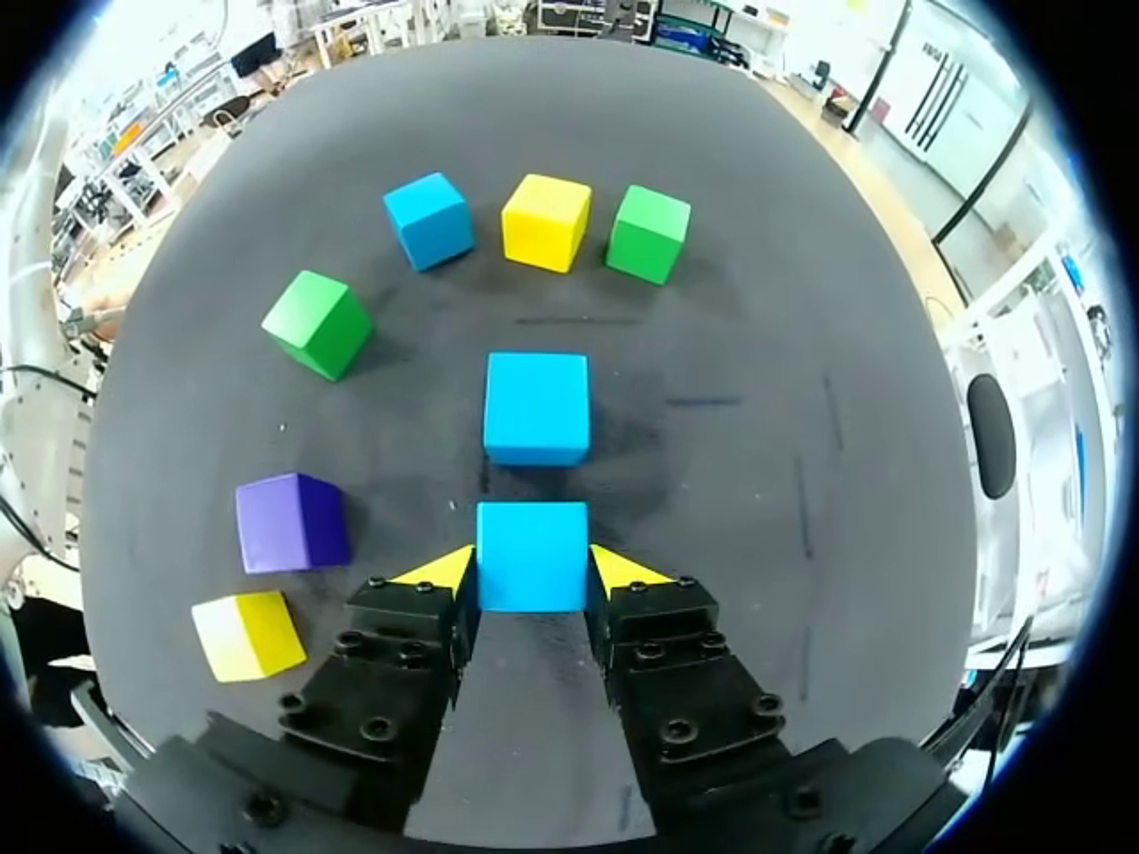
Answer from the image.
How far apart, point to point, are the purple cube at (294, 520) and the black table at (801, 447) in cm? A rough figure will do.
Around 19cm.

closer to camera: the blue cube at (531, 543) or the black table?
The blue cube.

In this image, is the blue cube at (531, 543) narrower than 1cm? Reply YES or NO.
NO.

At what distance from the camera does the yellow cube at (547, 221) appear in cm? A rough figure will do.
Around 13cm.

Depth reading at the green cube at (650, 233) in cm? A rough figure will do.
Around 14cm.

